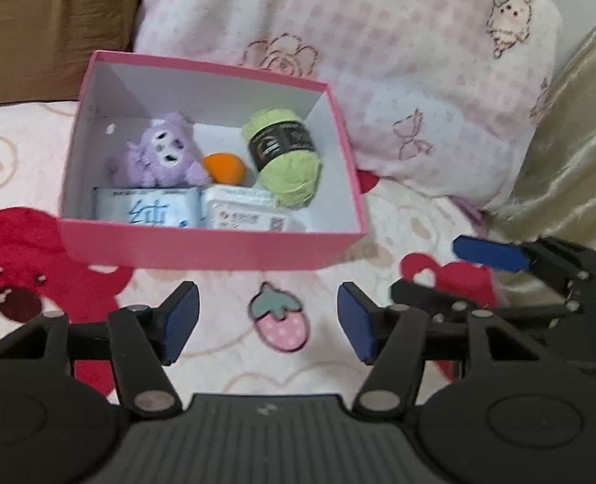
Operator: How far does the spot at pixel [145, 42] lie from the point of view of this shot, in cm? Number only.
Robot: 40.1
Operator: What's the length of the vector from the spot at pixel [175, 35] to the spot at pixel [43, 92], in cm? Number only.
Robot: 18.1
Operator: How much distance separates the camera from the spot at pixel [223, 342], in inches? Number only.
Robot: 14.8
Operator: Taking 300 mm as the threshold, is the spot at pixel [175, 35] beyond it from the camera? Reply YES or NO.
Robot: YES.
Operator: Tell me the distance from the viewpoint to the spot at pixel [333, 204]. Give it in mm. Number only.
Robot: 428
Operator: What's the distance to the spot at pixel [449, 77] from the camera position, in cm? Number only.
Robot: 46.2
